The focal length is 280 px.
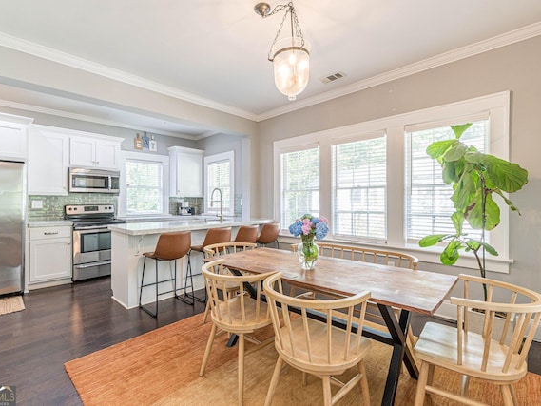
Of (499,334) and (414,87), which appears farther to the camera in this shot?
(414,87)

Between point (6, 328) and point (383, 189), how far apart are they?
4352 mm

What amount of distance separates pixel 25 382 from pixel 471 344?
289cm

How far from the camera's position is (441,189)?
122 inches

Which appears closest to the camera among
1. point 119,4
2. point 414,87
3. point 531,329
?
point 531,329

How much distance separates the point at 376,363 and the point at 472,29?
9.93ft

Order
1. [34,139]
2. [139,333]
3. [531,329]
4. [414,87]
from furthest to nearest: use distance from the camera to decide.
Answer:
[34,139], [414,87], [139,333], [531,329]

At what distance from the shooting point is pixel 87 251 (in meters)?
4.19

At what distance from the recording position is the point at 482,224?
2435 mm

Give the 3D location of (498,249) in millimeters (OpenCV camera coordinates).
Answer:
(2209, 452, 2775)

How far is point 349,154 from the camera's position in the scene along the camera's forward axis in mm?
3846

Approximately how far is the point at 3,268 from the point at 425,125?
5441 millimetres

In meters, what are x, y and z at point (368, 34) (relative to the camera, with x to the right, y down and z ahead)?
(0.91, -1.58, 2.63)

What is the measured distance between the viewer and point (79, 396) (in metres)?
1.73

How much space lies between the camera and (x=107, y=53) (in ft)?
9.21

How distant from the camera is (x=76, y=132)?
15.0ft

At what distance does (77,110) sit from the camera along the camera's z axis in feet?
14.9

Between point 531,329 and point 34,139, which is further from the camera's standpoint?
point 34,139

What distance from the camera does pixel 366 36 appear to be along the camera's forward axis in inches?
104

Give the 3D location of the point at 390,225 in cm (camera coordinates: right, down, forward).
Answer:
(147, 28, 347)

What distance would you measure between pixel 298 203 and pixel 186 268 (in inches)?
77.0

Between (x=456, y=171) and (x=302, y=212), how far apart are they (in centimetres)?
224

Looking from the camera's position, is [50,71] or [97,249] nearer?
[50,71]
